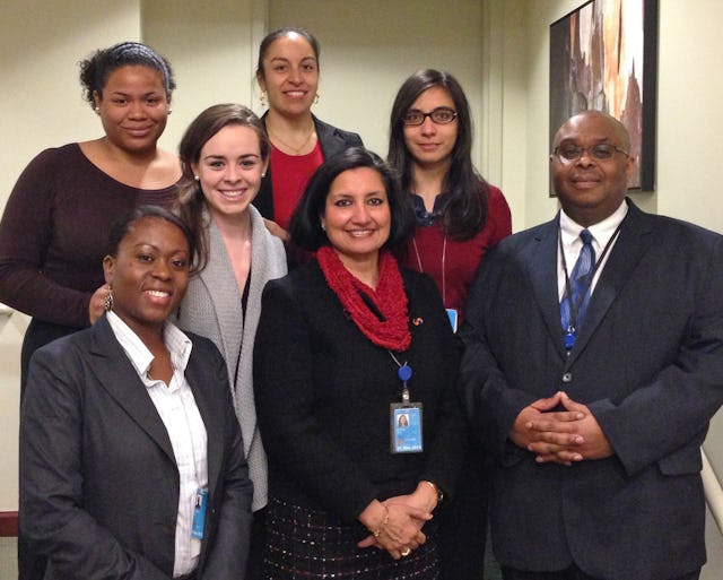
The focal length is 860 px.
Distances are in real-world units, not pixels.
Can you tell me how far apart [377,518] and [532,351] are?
55cm

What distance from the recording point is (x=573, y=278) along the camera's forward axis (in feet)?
7.10

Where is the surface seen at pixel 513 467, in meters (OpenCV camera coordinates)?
(0.38, 0.44, 2.13)

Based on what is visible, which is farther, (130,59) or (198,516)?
(130,59)

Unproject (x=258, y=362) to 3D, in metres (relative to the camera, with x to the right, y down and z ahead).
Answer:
(-0.26, 0.18, 2.16)

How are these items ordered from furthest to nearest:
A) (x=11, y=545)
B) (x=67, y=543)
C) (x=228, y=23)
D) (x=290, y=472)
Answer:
(x=228, y=23) > (x=11, y=545) > (x=290, y=472) > (x=67, y=543)

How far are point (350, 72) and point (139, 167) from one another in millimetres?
2856

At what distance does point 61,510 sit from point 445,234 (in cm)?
128

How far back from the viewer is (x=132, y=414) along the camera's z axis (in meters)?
1.81

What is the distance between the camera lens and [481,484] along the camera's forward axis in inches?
94.6

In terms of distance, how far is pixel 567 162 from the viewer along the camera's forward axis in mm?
2203

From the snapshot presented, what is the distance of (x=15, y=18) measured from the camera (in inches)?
163

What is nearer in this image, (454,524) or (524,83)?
(454,524)

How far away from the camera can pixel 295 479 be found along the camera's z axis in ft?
6.97

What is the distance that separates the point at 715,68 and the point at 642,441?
1.56 m

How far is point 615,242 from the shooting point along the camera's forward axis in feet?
7.03

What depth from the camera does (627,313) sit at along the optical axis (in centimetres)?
205

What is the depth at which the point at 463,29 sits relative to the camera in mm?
5129

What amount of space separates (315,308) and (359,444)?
355 millimetres

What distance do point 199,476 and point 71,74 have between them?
2.90 meters

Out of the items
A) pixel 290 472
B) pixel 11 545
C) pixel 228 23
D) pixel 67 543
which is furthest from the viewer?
pixel 228 23

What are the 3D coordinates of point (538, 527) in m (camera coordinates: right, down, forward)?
(0.42, 0.57, 2.06)

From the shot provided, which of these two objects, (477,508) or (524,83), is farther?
(524,83)
